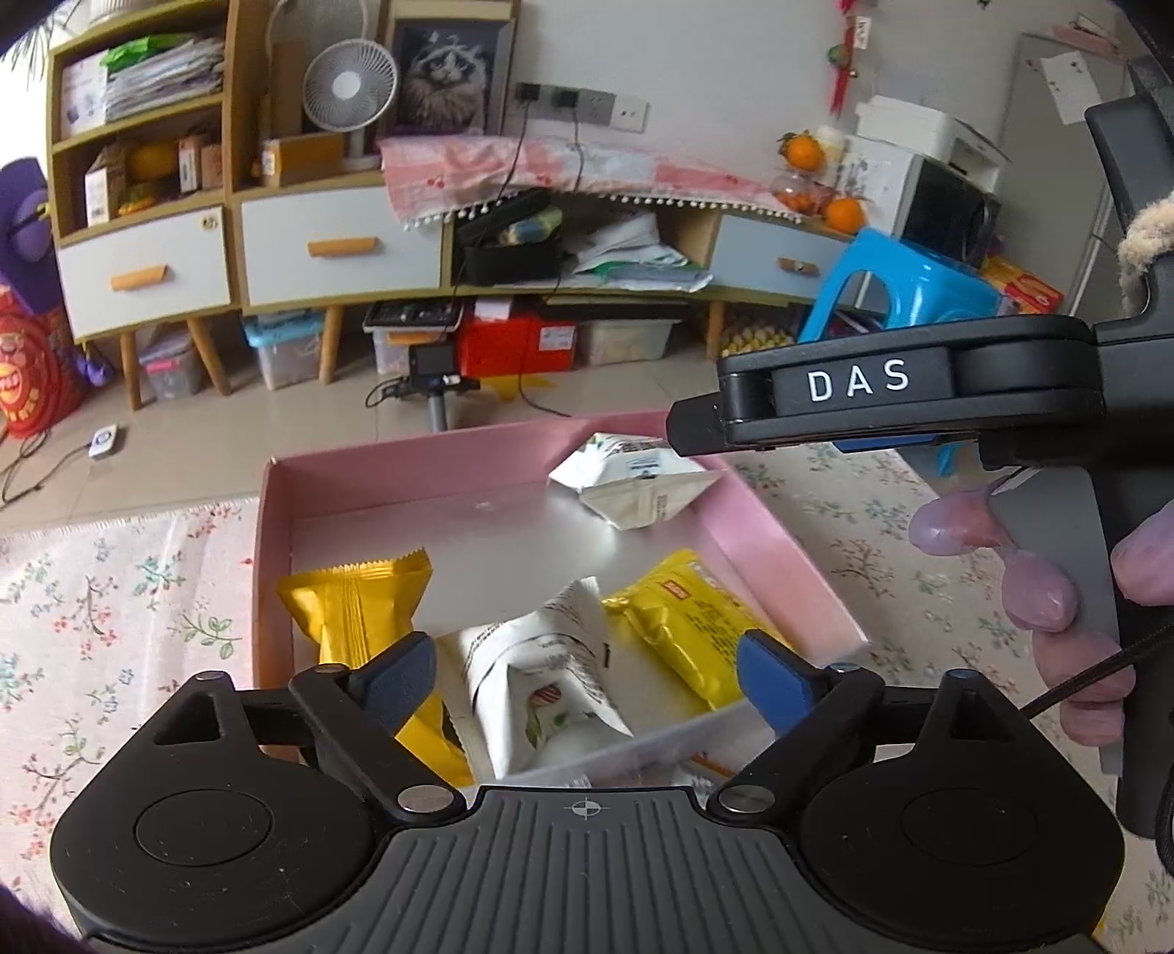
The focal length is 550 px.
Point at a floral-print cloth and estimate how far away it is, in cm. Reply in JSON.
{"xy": [165, 577], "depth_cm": 23.9}
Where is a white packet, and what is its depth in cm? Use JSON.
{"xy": [633, 481], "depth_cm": 28.5}
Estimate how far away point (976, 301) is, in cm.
83.7
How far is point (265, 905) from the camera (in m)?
0.037
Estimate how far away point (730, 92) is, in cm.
102.8
